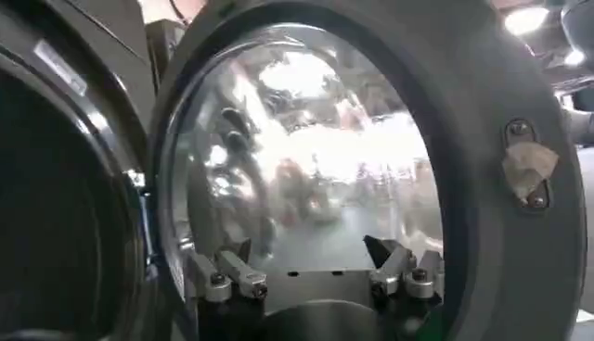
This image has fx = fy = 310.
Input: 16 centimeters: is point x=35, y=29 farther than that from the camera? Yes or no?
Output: Yes.
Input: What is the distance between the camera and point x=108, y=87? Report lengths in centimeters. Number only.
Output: 45.8
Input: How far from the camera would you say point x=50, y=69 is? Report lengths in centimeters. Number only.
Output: 38.7
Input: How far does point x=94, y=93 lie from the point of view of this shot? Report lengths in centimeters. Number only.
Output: 43.9
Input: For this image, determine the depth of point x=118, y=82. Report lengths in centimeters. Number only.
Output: 47.7
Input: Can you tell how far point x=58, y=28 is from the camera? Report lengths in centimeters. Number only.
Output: 39.3
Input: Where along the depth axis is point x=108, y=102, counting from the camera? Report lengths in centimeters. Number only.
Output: 45.6
